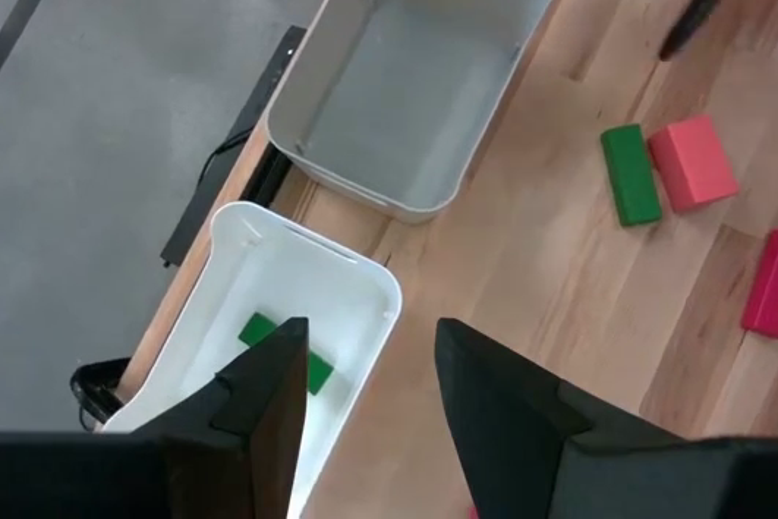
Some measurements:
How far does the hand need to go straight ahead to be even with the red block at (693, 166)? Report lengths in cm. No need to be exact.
24 centimeters
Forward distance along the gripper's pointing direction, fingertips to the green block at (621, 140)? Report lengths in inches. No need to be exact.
10 inches
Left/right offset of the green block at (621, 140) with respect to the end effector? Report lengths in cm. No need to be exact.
right 20 centimeters
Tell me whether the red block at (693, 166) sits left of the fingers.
nope
